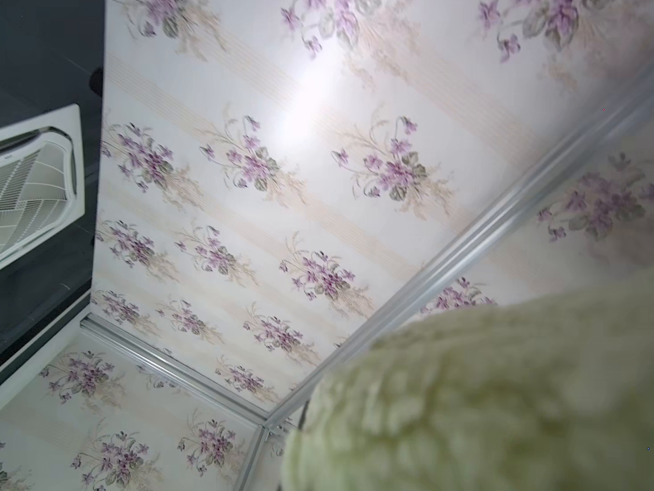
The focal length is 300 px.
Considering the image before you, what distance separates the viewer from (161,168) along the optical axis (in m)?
0.515

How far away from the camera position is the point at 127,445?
70.7 centimetres

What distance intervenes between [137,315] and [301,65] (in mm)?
707

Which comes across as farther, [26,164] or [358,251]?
[26,164]

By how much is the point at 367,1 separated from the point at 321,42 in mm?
63

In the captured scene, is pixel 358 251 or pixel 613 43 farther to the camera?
pixel 358 251

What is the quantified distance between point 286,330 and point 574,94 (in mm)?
588

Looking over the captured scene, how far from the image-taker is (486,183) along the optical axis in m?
0.392

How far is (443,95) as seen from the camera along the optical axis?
0.351m

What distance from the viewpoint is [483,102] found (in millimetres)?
344

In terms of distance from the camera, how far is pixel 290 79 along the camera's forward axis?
0.386 m

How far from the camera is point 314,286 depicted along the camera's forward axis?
1.873 feet

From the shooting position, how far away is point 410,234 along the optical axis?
462 mm

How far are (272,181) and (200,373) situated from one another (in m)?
0.628

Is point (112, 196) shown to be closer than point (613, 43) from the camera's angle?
No

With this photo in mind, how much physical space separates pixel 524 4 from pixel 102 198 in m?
0.707

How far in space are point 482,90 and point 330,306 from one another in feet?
1.337

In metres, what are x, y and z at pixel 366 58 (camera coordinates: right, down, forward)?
(0.047, -0.204, 0.352)

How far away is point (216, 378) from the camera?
840 mm

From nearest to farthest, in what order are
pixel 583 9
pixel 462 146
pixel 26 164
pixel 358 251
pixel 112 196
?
1. pixel 583 9
2. pixel 462 146
3. pixel 358 251
4. pixel 112 196
5. pixel 26 164

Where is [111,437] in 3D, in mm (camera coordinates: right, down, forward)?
(-509, 421, 702)

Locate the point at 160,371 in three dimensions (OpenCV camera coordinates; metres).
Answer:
(-0.459, 0.322, 0.821)

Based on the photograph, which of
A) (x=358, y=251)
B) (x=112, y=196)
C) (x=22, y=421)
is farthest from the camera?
(x=22, y=421)
